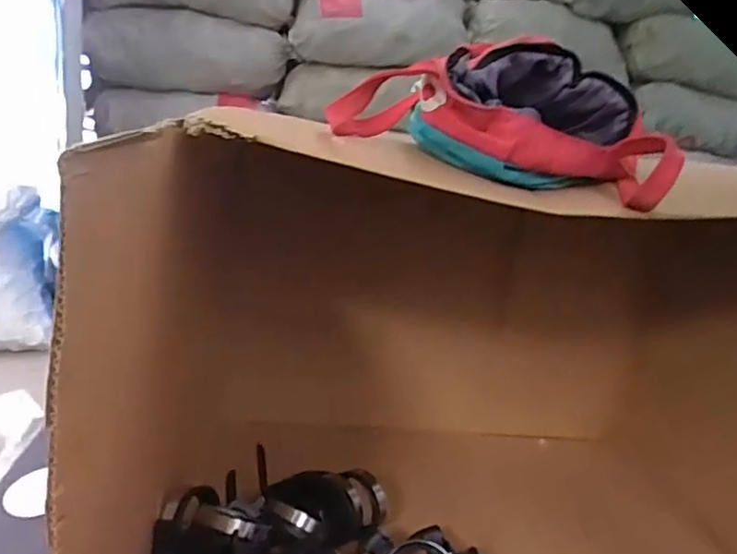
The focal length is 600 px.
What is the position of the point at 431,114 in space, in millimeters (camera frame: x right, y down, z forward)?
(54, -140, 521)

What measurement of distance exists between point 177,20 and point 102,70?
0.371 m

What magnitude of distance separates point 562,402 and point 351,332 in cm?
43.8

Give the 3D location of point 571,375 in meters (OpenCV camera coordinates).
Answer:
(0.275, 0.133, 0.818)

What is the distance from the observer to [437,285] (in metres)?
1.034

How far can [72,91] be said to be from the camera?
2.007 meters

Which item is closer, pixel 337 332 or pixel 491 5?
pixel 337 332

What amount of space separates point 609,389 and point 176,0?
7.818 ft

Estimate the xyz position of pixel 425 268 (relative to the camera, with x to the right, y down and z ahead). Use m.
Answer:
(0.100, -0.015, 1.048)

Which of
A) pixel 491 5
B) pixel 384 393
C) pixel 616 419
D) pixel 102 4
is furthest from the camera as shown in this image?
pixel 491 5

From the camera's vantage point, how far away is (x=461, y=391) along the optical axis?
1035mm

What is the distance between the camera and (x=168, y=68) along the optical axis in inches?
100.02

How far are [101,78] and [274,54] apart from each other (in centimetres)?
73.0

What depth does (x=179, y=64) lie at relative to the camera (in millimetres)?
2541

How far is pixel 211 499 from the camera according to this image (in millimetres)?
610

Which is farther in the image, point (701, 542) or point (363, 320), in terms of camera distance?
point (363, 320)

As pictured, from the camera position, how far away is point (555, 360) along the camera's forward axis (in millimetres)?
845

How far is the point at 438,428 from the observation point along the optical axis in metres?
1.082

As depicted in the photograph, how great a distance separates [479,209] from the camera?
92.7 cm

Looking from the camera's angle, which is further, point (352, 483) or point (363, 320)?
point (363, 320)

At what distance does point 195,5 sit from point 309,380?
1.968 metres

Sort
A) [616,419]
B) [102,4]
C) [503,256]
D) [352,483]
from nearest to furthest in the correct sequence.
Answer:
[352,483], [616,419], [503,256], [102,4]

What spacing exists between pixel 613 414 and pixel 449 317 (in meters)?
0.334
